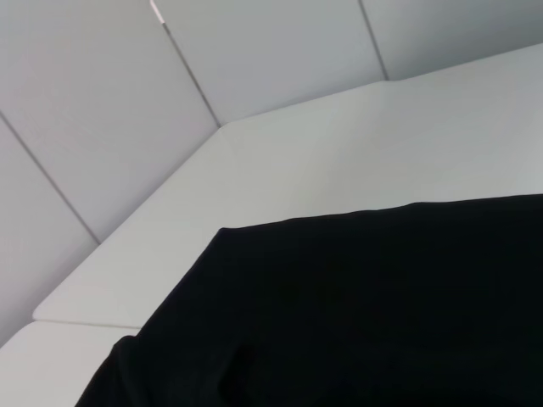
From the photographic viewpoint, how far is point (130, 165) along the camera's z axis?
95.4cm

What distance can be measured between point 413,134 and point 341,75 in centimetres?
28.9

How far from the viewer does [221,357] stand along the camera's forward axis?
0.489 meters

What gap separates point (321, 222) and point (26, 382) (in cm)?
40.0

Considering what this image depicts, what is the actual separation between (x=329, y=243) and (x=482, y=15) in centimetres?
46.7

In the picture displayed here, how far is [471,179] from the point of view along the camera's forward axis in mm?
548

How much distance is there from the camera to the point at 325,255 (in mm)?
550

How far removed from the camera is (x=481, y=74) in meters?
0.753

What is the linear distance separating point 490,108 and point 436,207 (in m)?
0.208

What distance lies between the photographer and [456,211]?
51.0cm

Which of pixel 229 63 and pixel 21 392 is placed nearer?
pixel 21 392

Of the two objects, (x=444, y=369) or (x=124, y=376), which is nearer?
(x=444, y=369)

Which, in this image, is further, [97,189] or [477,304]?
[97,189]

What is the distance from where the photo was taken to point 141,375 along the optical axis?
52.2 centimetres

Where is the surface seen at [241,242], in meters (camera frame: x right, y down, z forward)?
(-0.045, 0.049, 0.657)

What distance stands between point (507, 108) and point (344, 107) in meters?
0.308

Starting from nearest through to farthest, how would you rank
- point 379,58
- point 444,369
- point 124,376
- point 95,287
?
point 444,369 < point 124,376 < point 95,287 < point 379,58

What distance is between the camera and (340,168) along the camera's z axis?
706mm

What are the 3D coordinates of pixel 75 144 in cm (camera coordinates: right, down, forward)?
(-33.8, -10.2, 87.3)

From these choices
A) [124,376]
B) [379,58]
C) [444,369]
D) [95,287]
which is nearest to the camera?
[444,369]

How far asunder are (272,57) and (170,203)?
0.335m

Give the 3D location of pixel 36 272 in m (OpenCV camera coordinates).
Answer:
(-0.381, 0.107, 0.821)

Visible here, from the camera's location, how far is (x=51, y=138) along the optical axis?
841 mm
